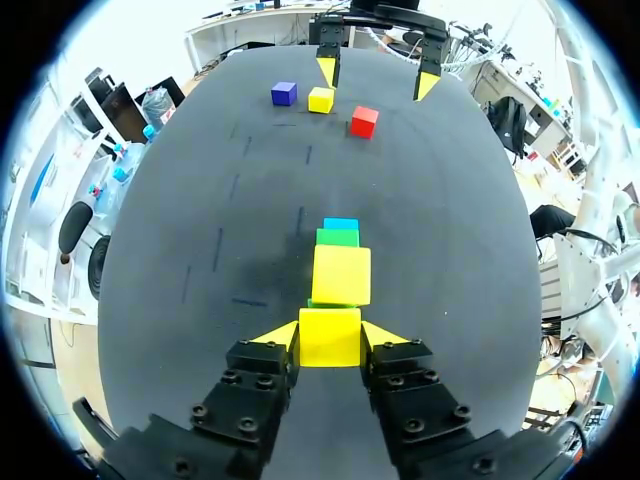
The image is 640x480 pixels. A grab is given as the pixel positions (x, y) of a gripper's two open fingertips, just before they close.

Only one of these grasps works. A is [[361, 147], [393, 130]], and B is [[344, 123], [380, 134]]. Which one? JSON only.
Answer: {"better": "B", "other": "slips"}

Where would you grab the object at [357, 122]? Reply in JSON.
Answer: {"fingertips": [[344, 121], [380, 132]]}

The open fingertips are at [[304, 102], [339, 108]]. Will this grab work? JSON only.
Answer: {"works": true}

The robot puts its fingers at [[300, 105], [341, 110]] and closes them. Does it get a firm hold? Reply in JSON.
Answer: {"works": true}

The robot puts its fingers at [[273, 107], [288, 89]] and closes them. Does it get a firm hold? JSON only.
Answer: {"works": true}

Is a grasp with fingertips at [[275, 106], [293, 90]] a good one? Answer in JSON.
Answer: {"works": true}

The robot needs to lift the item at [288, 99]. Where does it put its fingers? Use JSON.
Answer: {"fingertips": [[270, 97], [300, 99]]}

